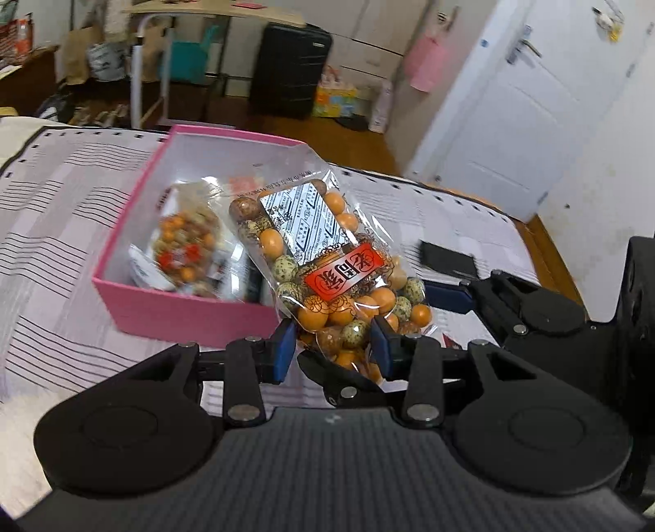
Input: How far is the open pink box at column 176, row 310 from where the picture was taken?
Output: The z-distance from the camera to the open pink box at column 176, row 310 is 244 millimeters.
Input: Point column 93, row 188 and point column 485, row 213: which of them is farther from the lens?
Output: Of point column 93, row 188 and point column 485, row 213, the one sitting further away is point column 485, row 213.
Input: Who is nearer to the camera, point column 144, row 242 or point column 289, row 210?
Output: Of point column 144, row 242 and point column 289, row 210, the shallower in depth is point column 289, row 210.
Input: Quick one: depth of point column 537, row 405?
Output: From the lens, point column 537, row 405 is about 53 millimeters away.
Input: Report the point-to-point distance between the open pink box at column 176, row 310 and point column 498, row 101.
Output: The estimated distance from point column 498, row 101 to the open pink box at column 176, row 310 is 1516 millimeters.
Input: What's the camera depth reading for point column 498, row 101?
Output: In camera coordinates, point column 498, row 101 has a depth of 1161 millimeters.
